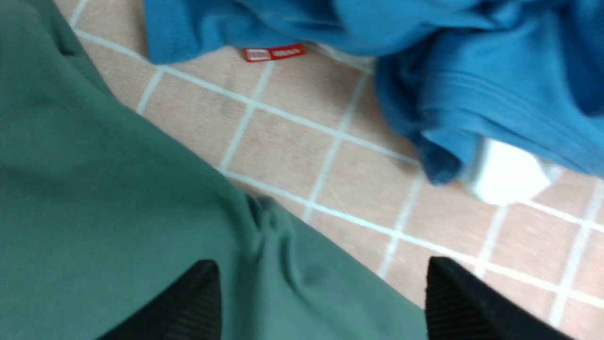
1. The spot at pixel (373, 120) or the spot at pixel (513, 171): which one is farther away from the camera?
The spot at pixel (373, 120).
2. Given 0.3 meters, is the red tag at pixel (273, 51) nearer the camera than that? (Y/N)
Y.
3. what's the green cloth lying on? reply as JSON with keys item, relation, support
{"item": "green cloth", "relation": "on", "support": "beige tiled surface"}
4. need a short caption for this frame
Green and blue fabric lying on a beige tiled surface, seen between two dark gripper fingertips.
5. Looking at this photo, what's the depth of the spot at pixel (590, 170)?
0.181 meters.
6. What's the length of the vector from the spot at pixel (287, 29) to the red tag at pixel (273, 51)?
0.034 meters.
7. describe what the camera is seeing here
A close, slightly blurry view of a smooth green cloth at lower left and crumpled blue fabric at upper right on beige tiles with pale grout, with a small red item and a white object by the blue fabric and dark gripper tips at the bottom edge.
